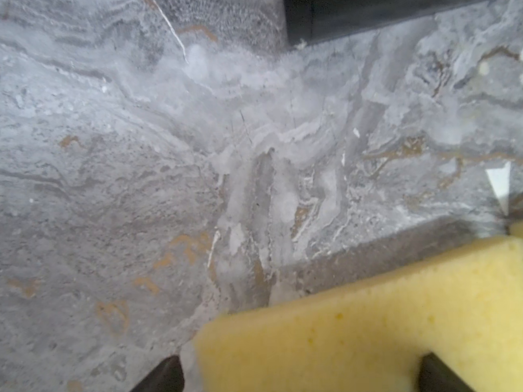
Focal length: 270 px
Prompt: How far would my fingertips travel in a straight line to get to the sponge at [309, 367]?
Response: Approximately 0.8cm

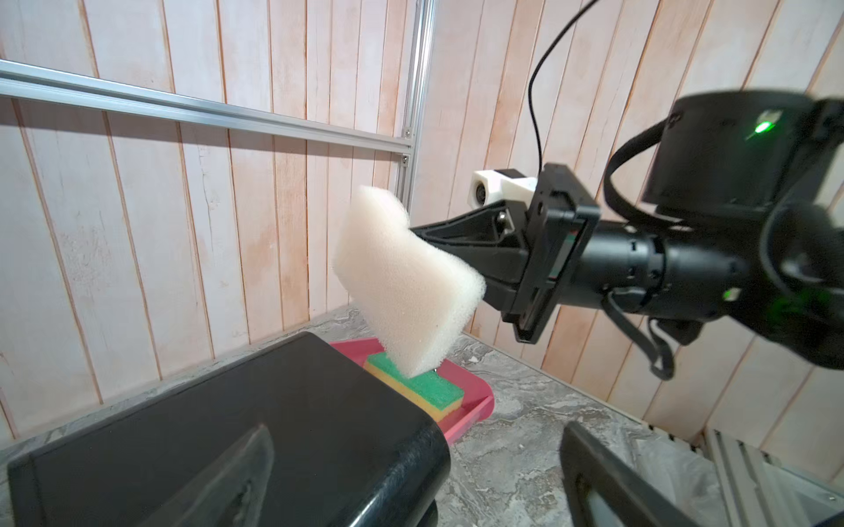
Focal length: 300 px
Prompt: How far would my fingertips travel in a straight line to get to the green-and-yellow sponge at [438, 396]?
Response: Approximately 24.8cm

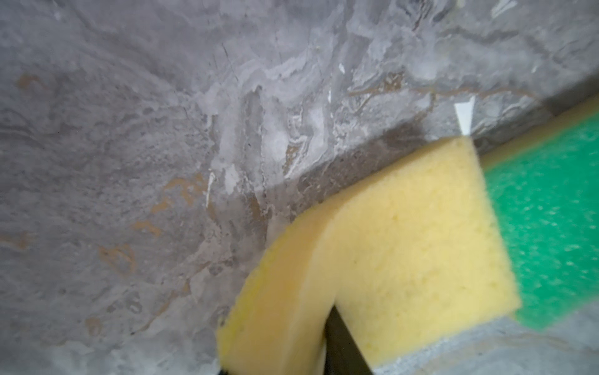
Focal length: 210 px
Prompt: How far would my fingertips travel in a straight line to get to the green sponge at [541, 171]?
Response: Approximately 11.4cm

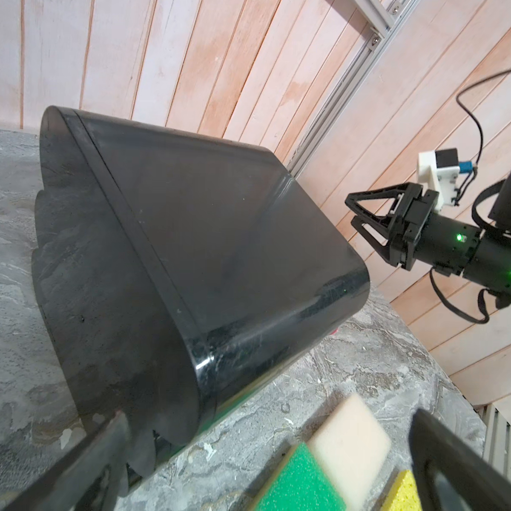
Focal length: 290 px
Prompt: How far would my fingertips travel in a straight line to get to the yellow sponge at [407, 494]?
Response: Approximately 35.4cm

